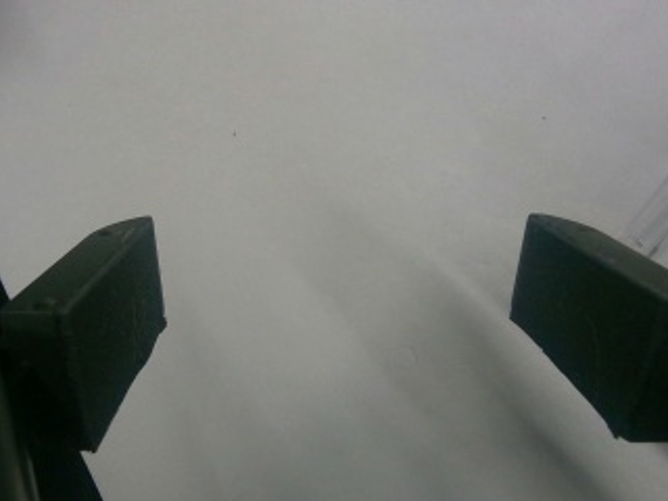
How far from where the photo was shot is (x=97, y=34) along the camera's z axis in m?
0.23

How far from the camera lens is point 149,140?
190 mm

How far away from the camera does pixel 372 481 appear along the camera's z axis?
0.12 meters

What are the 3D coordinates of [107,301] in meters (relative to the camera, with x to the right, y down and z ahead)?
(-0.038, 0.009, 0.073)

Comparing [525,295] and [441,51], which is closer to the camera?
[525,295]

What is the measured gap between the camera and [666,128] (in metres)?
0.14

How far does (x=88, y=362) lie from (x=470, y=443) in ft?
0.32

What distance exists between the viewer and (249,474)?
5.11 inches

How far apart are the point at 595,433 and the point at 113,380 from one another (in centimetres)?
11.2

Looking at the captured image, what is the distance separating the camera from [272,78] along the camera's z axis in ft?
0.61

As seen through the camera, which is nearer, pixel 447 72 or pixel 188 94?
pixel 447 72

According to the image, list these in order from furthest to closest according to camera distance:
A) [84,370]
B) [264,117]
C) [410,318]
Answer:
[264,117]
[410,318]
[84,370]

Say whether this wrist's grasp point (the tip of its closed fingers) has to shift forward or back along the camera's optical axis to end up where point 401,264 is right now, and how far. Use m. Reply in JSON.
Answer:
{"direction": "forward", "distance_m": 0.030}

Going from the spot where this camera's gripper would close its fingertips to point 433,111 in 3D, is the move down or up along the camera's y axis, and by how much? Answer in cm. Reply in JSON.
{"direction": "up", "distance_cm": 5.5}

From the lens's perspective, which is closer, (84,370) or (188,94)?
(84,370)

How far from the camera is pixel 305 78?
0.597 feet

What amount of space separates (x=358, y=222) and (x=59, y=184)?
0.455ft

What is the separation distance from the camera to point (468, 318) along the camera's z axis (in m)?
0.13

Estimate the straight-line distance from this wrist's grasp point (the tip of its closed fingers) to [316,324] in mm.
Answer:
35

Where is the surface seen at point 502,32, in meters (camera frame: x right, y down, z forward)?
(0.061, -0.079, 0.167)

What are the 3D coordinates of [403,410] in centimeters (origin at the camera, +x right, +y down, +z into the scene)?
(1.9, 4.4, 12.7)

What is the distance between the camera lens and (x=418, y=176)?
0.15m

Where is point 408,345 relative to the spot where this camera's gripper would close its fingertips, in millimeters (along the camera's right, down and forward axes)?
(19, 21, 21)

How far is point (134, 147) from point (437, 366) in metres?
0.15

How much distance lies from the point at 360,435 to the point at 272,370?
0.03 metres

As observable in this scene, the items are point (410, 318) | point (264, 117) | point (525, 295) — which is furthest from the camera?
point (264, 117)
